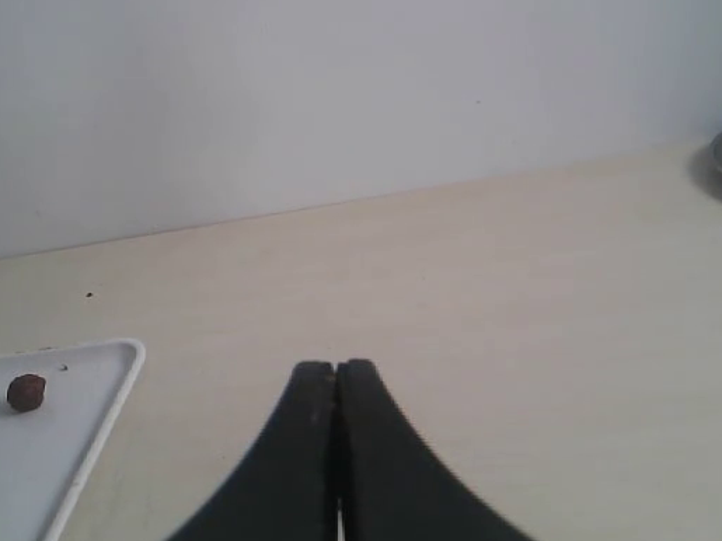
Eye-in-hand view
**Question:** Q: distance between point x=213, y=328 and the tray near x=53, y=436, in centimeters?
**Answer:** 13.4

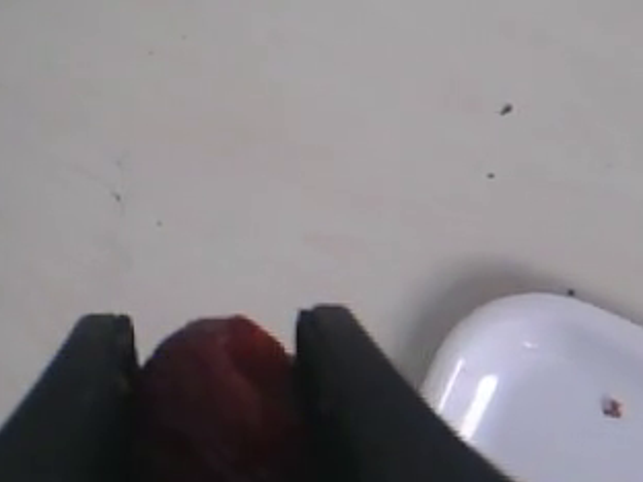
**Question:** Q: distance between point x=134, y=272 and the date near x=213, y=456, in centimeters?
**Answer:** 26.1

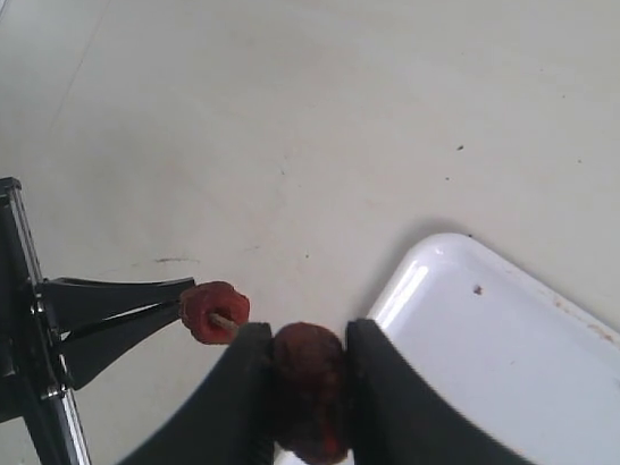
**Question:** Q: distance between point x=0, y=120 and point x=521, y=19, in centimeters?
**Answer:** 81.5

